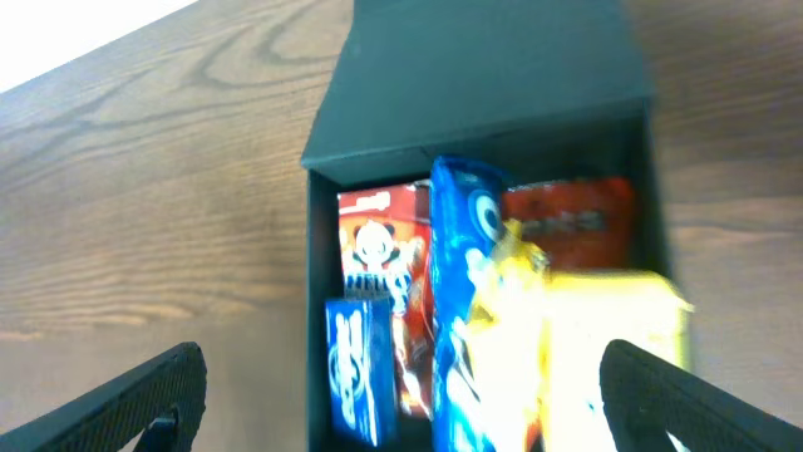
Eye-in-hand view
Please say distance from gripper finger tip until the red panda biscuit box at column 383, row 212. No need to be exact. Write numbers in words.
seventeen centimetres
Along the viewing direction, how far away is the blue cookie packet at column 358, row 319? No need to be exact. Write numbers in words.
twenty-three centimetres
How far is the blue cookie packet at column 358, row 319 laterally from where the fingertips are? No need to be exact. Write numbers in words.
two centimetres left
